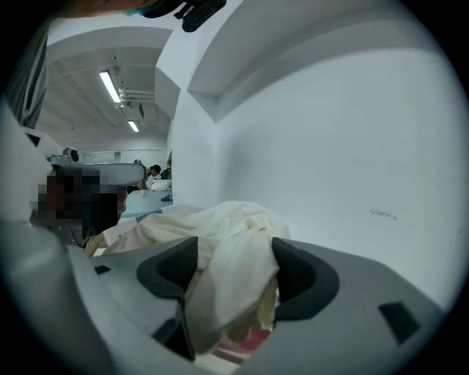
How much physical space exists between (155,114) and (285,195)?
4.624 metres

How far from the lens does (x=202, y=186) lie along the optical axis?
0.515m

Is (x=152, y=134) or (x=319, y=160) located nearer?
(x=319, y=160)

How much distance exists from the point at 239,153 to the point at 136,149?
19.401 ft

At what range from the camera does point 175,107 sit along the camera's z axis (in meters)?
0.548

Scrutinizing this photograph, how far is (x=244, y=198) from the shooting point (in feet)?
1.153

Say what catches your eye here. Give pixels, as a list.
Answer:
- cloth [235, 279]

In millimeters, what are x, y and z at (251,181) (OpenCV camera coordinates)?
(52, -14, 320)

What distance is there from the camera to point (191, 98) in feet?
1.377

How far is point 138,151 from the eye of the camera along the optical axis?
4012mm

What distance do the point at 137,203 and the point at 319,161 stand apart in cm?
138.0

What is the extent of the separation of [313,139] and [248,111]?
233 mm

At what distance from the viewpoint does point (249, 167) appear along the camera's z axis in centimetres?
32.5

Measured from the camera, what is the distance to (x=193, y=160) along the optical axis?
47.5 centimetres

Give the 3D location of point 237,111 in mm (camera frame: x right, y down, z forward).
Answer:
(14, -272, 354)

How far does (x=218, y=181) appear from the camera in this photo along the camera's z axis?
504mm

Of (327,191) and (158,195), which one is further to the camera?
(158,195)

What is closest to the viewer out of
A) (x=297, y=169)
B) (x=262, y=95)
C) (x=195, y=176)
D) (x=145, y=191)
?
(x=297, y=169)
